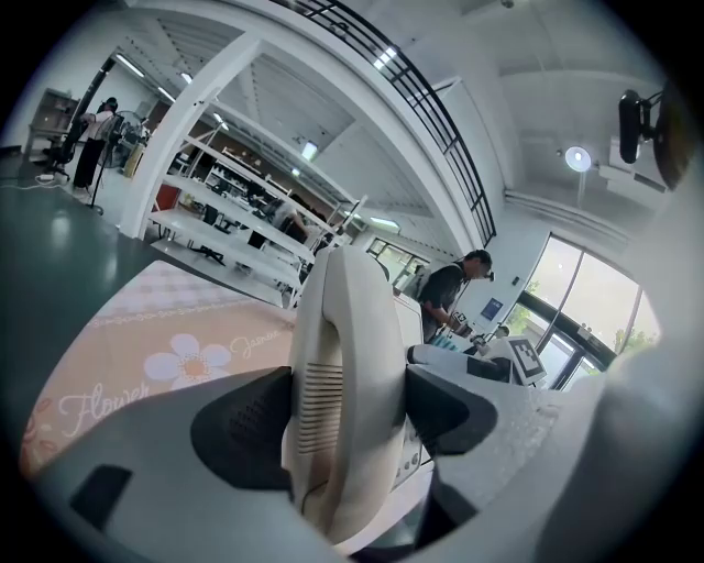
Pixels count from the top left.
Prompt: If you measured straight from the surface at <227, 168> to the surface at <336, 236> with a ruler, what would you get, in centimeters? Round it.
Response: Approximately 564cm.

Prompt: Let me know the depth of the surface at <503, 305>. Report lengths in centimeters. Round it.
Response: Approximately 264cm.

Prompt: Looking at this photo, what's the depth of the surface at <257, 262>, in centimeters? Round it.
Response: Approximately 176cm.

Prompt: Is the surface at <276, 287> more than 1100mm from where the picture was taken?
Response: Yes.

